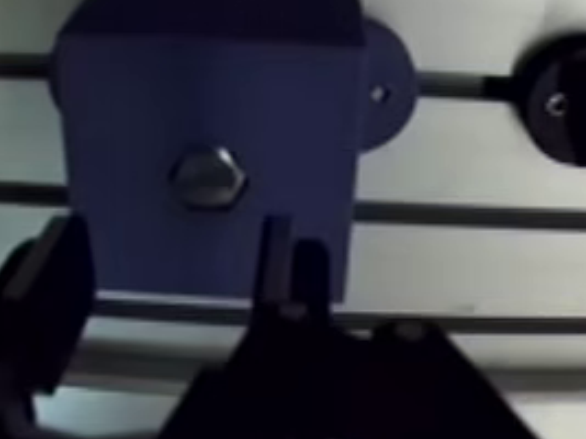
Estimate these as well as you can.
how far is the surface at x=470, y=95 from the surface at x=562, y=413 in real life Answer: 5.9 inches
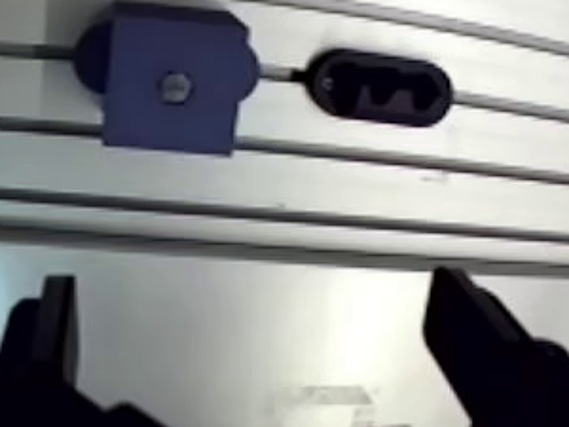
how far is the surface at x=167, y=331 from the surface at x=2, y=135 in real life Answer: 7.3 inches
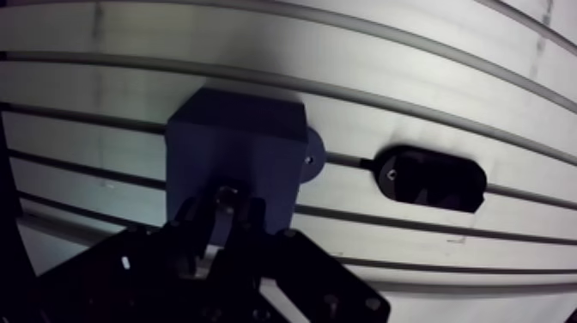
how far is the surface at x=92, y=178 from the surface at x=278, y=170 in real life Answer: 7.4 inches
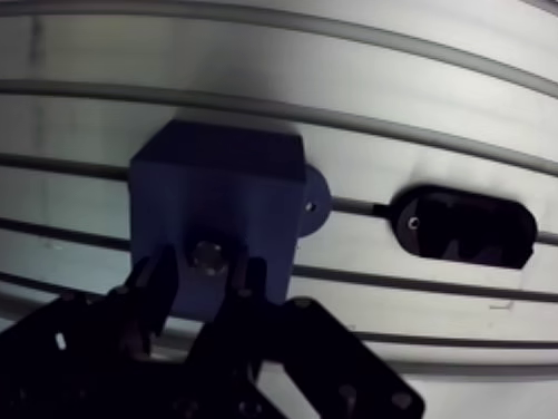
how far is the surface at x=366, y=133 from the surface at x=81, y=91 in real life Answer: 6.7 inches
